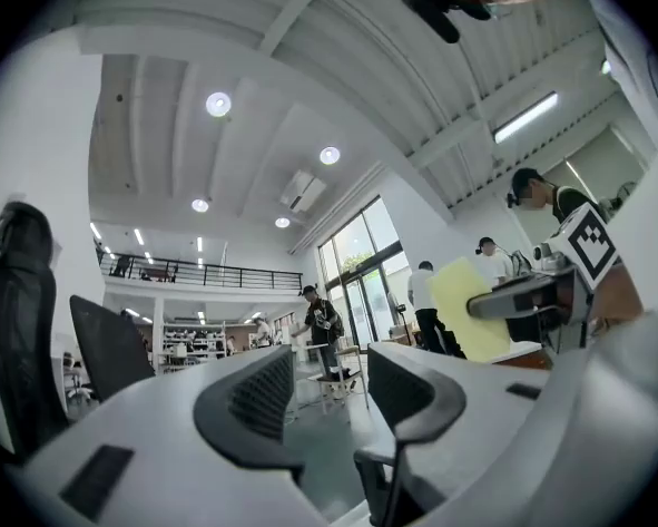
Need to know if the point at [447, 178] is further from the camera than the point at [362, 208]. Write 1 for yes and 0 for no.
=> 0
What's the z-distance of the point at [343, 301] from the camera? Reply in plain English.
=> Looks like 5.51 m.
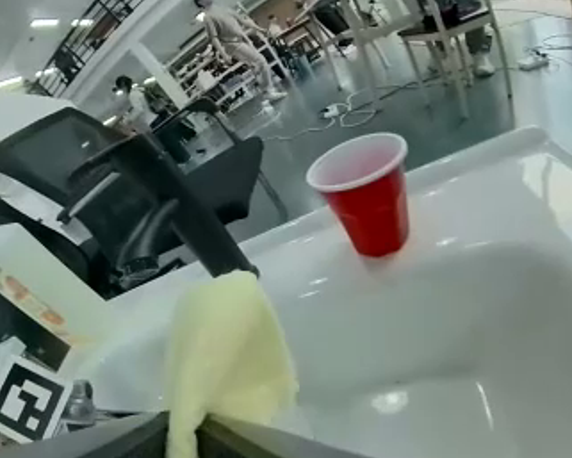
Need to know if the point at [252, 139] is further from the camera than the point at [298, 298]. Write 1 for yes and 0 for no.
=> 1
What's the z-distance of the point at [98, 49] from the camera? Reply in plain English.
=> Looks like 3.94 m.
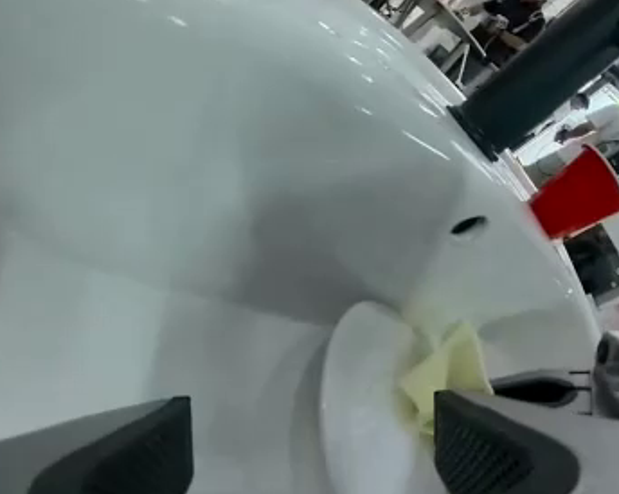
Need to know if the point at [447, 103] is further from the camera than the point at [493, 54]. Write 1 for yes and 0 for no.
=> 0
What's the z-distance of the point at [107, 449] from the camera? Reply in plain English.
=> Looks like 0.04 m.
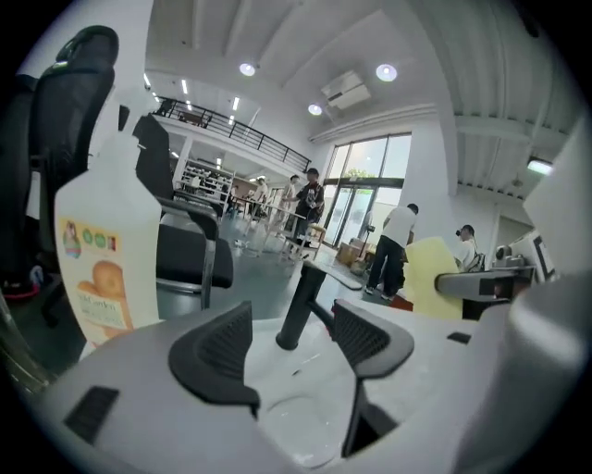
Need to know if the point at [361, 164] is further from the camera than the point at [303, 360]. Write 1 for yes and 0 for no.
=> 1
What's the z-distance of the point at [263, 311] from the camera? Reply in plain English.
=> Looks like 0.94 m.
